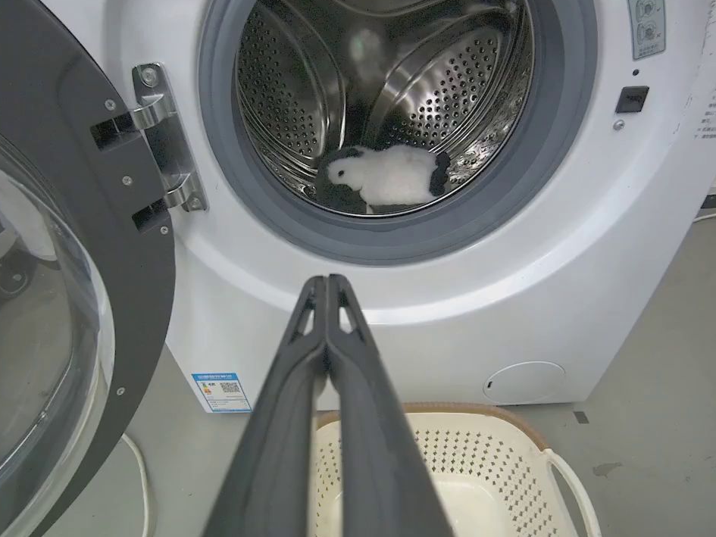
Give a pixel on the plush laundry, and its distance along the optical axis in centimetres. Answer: (x=394, y=180), 55.2 centimeters
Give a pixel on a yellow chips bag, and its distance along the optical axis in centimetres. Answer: not in this picture
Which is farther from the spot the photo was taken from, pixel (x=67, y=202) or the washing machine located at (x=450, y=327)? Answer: washing machine located at (x=450, y=327)
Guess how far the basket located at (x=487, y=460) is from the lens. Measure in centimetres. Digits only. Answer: 50.3
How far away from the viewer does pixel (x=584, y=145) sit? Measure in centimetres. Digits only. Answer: 35.3
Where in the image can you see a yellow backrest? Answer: not in frame
